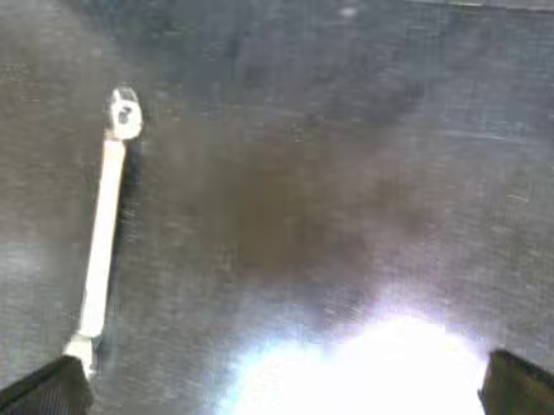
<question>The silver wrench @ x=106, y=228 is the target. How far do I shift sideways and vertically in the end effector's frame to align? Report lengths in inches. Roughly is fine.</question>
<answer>left by 5, down by 2</answer>
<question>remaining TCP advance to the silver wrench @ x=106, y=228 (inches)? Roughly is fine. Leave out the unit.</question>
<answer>7</answer>
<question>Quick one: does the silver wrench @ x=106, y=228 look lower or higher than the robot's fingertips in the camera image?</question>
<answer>higher</answer>
